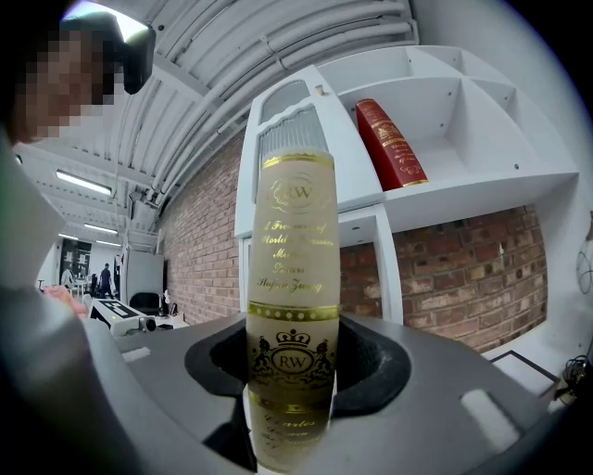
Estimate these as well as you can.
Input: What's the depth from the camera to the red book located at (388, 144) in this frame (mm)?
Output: 203 millimetres
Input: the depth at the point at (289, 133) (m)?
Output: 0.303 metres
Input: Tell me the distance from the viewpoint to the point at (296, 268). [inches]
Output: 2.9 inches
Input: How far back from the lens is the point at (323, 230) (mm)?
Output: 84 millimetres
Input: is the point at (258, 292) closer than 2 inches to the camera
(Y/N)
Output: N
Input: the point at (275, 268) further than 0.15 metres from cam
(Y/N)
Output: N
